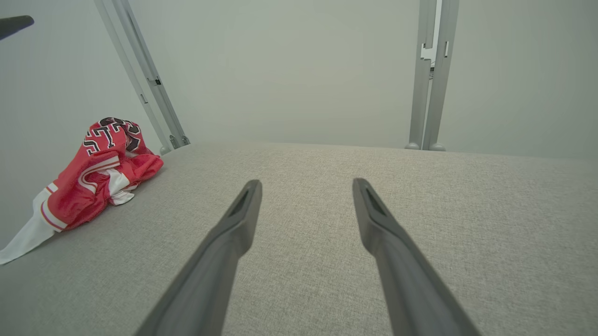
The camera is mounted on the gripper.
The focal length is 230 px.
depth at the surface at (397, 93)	62.6 centimeters.
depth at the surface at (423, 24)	52.9 centimeters.
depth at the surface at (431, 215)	25.4 centimeters.
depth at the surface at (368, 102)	67.0 centimeters.
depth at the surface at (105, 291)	24.7 centimeters.
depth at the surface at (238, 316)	19.8 centimeters.
